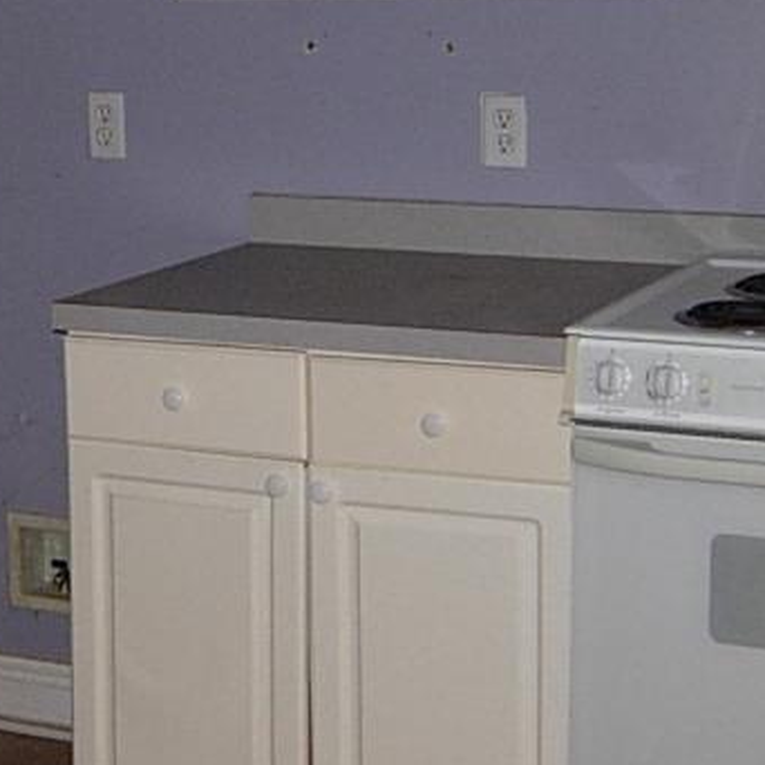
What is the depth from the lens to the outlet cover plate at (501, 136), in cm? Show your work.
Edges: (504, 94), (504, 169)
Real size parallel to the image plane ≈ 11.8 cm
Apparent size = 169 − 94 = 75 px
Focal length ≈ 2380 px
Distance from the camera = focal length × real size ÷ apparent size = 2380 × 11.8 ÷ 75 = 374.5 cm
